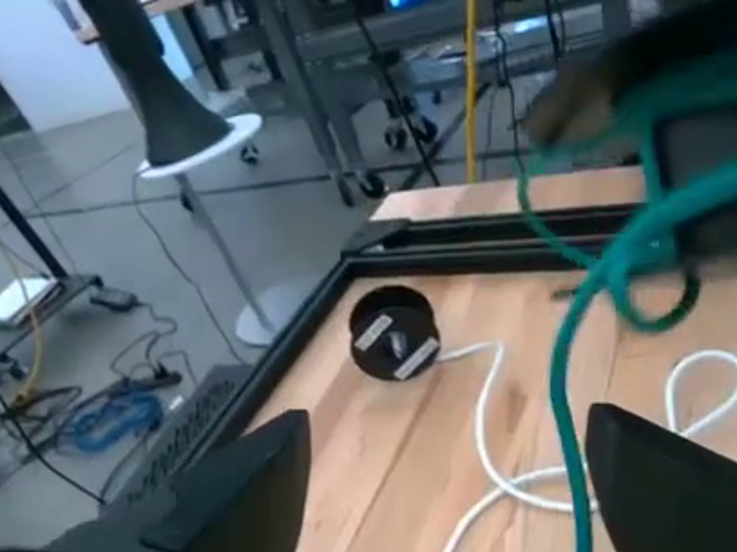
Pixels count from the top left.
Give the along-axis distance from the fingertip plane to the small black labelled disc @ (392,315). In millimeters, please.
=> Roughly 310 millimeters ahead of the tips.
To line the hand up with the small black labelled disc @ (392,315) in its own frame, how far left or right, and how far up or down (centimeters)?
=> Move the gripper 1.9 centimeters to the left and 8.0 centimeters down.
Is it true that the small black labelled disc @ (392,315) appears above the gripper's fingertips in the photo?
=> Yes.
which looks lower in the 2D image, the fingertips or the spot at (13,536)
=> The spot at (13,536) is lower in the 2D image.
